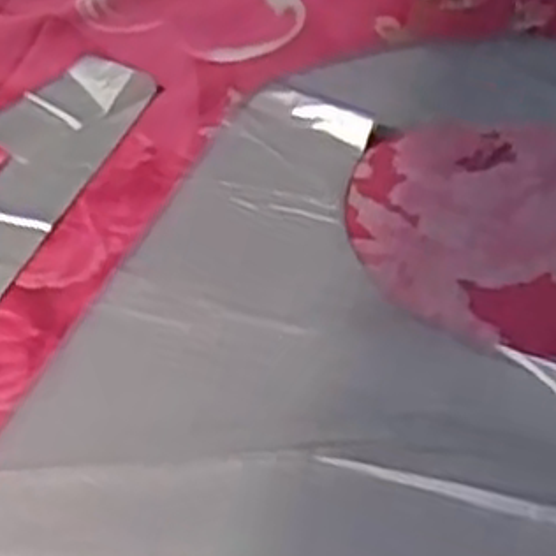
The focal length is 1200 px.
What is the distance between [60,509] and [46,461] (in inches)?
0.96

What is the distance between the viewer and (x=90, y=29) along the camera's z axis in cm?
61.7

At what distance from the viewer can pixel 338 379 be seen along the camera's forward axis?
0.442 metres

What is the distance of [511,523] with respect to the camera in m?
0.393

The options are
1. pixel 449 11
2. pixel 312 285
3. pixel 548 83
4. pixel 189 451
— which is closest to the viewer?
pixel 189 451

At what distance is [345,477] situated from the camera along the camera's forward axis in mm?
409

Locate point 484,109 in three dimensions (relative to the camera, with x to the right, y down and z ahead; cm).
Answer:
(9.4, -7.7, 54.7)

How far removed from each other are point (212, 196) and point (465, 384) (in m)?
0.143

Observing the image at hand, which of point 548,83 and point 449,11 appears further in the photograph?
point 449,11

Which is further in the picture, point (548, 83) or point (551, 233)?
point (548, 83)

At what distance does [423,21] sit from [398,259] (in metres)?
0.172

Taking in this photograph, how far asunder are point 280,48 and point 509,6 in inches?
4.60

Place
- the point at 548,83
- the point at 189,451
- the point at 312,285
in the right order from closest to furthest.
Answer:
the point at 189,451, the point at 312,285, the point at 548,83

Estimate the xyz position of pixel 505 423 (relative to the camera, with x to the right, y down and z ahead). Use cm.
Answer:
(7.7, 4.9, 42.0)

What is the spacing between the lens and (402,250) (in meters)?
0.488

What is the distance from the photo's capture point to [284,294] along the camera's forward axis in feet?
1.554

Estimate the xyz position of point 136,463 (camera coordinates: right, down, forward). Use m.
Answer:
(-0.049, 0.064, 0.420)

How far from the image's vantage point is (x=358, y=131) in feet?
1.755

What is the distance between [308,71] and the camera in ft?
1.870

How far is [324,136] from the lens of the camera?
0.537 meters

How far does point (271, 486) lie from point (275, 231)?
126mm

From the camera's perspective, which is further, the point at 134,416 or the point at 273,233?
the point at 273,233

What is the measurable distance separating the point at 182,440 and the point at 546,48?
10.88 inches
